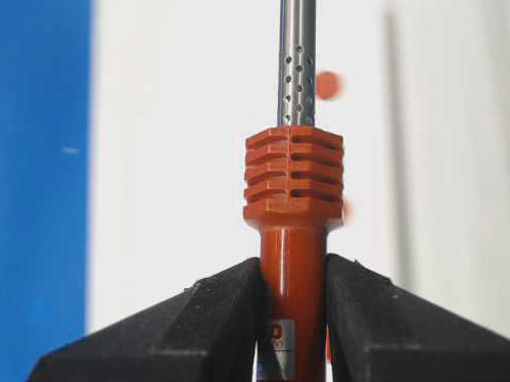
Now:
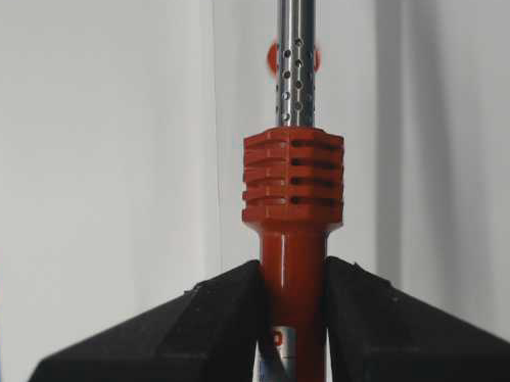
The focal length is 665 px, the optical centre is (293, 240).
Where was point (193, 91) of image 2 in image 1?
hidden
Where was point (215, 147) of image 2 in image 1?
hidden
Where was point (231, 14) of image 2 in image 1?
hidden
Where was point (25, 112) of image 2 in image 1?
[145, 279]
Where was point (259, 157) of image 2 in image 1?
moved
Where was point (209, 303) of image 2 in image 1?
on the gripper
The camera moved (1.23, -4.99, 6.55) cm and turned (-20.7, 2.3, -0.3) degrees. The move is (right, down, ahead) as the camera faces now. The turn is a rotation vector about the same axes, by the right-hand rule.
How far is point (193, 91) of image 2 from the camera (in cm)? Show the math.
Same point in image 1: hidden, so can't triangulate
Estimated depth ≈ 23.9 cm
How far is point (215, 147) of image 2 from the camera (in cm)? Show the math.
Same point in image 1: hidden, so can't triangulate
Estimated depth ≈ 24.2 cm
